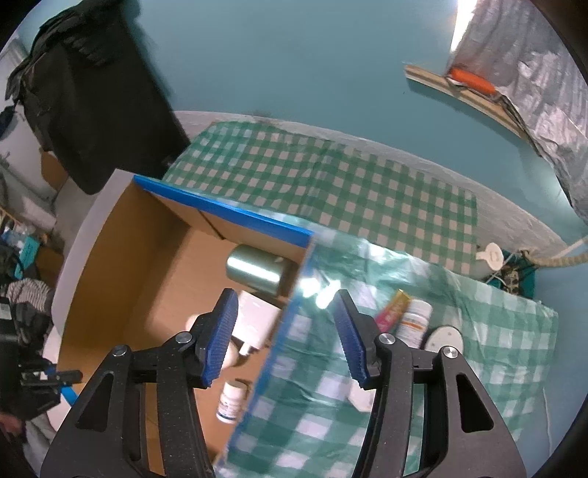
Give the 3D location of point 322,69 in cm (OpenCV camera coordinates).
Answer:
(10.7, -48.4, 51.3)

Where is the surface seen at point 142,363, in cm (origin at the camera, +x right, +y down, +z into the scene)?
(-5.3, 4.7, 6.2)

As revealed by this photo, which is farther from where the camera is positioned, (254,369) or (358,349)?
(254,369)

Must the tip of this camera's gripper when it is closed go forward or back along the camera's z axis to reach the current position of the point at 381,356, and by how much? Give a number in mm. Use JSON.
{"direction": "back", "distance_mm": 61}

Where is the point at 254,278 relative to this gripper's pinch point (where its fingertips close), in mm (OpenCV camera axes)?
(-32, 4, 99)

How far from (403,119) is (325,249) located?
21.76 inches

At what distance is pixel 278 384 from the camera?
0.22 metres

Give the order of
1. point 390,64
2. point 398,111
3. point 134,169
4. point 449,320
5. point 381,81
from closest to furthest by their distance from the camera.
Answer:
point 449,320 < point 390,64 < point 381,81 < point 398,111 < point 134,169

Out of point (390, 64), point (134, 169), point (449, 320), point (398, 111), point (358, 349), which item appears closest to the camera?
point (358, 349)

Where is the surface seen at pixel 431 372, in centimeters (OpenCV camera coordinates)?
(5.5, 5.0, 6.0)

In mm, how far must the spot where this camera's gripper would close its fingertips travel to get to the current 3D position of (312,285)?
133

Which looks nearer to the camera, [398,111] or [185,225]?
[185,225]

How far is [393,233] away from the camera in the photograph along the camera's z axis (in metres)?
0.62

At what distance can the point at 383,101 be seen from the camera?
0.53m

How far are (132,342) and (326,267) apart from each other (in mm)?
293

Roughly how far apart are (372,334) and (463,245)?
0.72 m

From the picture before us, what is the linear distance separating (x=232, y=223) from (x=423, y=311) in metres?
0.22

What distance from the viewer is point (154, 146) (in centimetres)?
92.6

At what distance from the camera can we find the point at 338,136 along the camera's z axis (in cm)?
72.5

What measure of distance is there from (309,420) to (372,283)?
179 mm

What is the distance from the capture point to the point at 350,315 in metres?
0.09

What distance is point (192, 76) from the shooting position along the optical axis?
2.233 ft

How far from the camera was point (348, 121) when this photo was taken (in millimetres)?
659

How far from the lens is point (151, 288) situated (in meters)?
0.28

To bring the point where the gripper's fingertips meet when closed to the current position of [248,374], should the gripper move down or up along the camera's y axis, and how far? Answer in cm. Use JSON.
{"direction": "down", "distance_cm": 11.9}

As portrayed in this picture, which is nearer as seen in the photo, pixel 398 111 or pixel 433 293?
pixel 433 293

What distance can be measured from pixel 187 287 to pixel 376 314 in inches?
9.27
